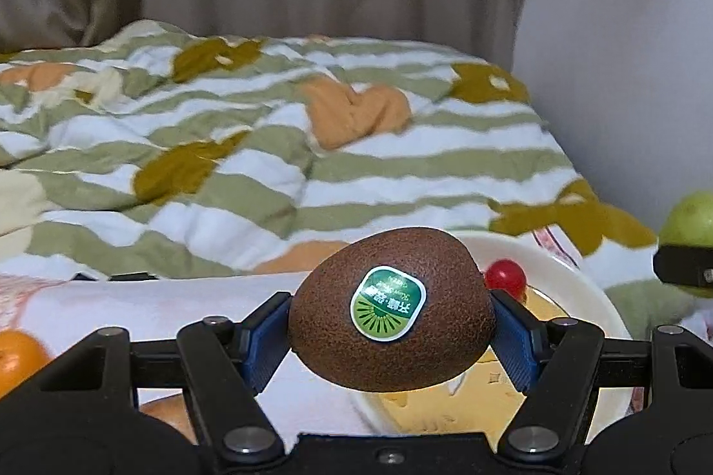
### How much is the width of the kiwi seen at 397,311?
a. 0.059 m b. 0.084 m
a. 0.059 m

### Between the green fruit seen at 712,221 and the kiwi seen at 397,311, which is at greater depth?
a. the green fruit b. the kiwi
a. the green fruit

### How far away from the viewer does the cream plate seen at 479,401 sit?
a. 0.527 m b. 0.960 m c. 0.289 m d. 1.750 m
c. 0.289 m

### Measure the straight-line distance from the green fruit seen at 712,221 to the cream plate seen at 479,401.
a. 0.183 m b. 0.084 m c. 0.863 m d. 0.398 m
a. 0.183 m

